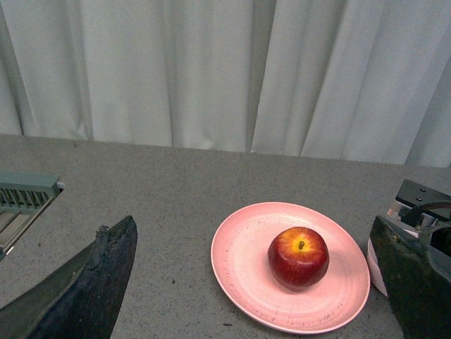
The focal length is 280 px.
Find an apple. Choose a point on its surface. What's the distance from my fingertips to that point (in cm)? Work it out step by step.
Where the fingertips would meet: pixel (253, 224), depth ≈ 10.2 cm
Apple: pixel (298, 252), depth ≈ 35.8 cm
Forward = object depth − fingertip depth = 35.8 − 10.2 = 25.6 cm
Right of the fingertips ≈ 8.3 cm
Down from the fingertips ≈ 8.2 cm
Straight-line distance = √(forward² + right² + down²) = √(25.6² + 8.3² + 8.2²) = 28.1 cm
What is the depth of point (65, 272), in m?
0.070
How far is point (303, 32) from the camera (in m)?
0.560
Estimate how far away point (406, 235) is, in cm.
8.7
